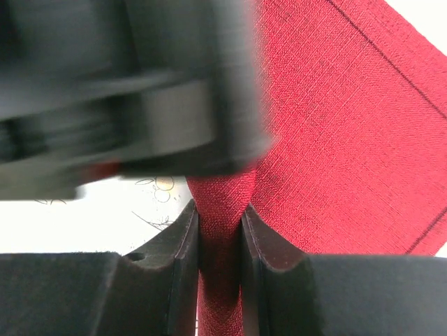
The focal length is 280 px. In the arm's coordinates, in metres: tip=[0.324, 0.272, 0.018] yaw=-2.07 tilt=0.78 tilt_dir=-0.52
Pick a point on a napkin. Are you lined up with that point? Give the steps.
Napkin: at (349, 126)
Where the gripper would land if lowered vertically: (221, 206)
Error right in the image ~ 0.070 m
Error up in the image ~ 0.044 m
Image right, in the arm's axes = (cos(yaw), sin(yaw)) = (cos(-2.07), sin(-2.07)) = (-0.479, -0.878)
Image up, in the arm's axes = (-sin(yaw), cos(yaw)) = (0.878, -0.479)
Move = error right * image right + error up * image up = 0.070 * (-0.479, -0.878) + 0.044 * (0.878, -0.479) = (0.005, -0.083) m
Goal = tip + move = (0.324, 0.272) + (0.005, -0.083) = (0.329, 0.189) m
Distance to move = sqrt(0.005**2 + (-0.083)**2) = 0.083 m
Lined up (within 0.02 m)? 0.083 >= 0.02, so no
